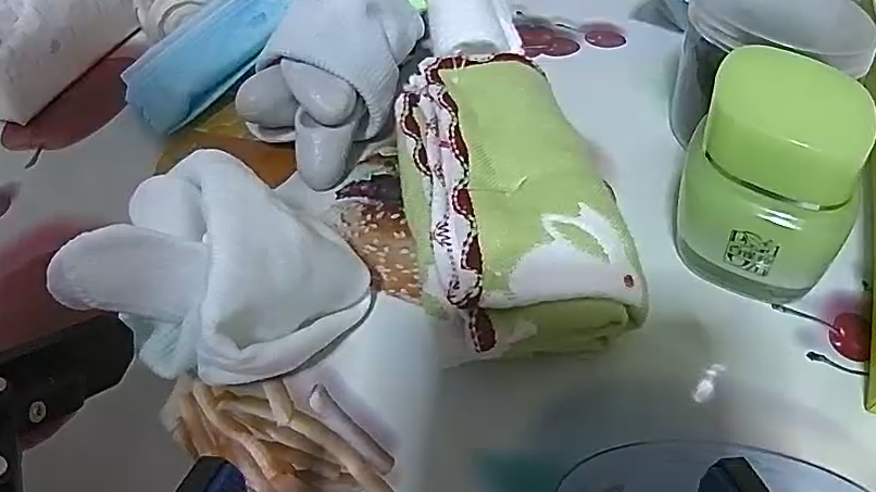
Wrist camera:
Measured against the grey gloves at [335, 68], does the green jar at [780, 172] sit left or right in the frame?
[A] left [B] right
[B]

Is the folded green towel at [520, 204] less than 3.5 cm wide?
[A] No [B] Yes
[A]

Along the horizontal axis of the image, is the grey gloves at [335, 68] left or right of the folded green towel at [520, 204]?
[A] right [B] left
[B]

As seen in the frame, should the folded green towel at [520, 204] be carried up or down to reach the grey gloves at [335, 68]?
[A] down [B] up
[B]

